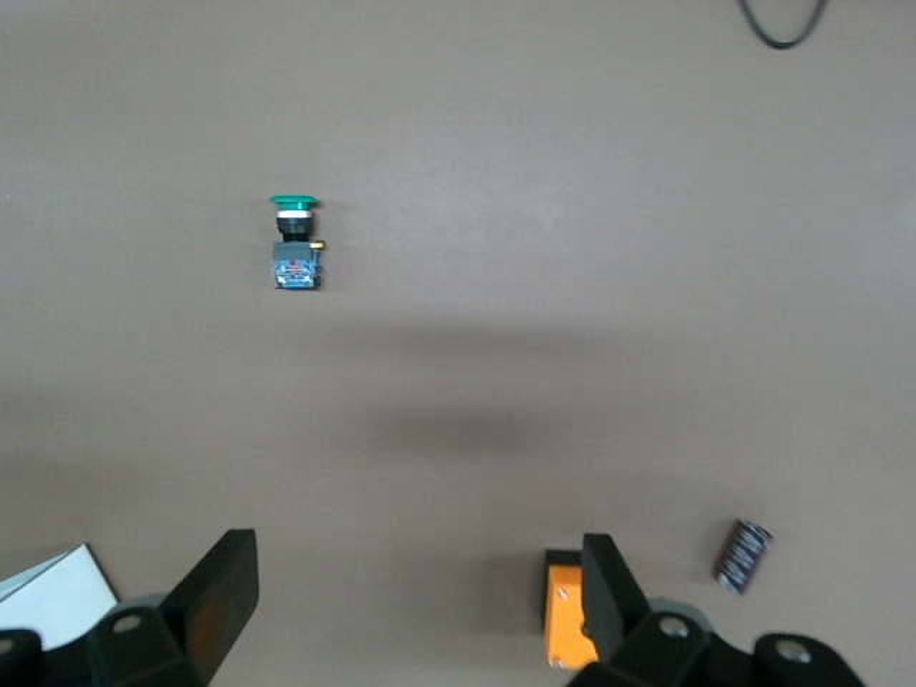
If I tell a helper to swap the cube at (566, 617) with the small black ribbed block at (742, 554), in which direction would they carry the cube at (566, 617) across the image, right or left?
[A] left
[B] right
-> [B]
An arm moving in from the image's right side grabs the first object it reaches horizontally. Which is it, the small black ribbed block at (742, 554) or the cube at (566, 617)?
[A] the small black ribbed block
[B] the cube
-> [A]
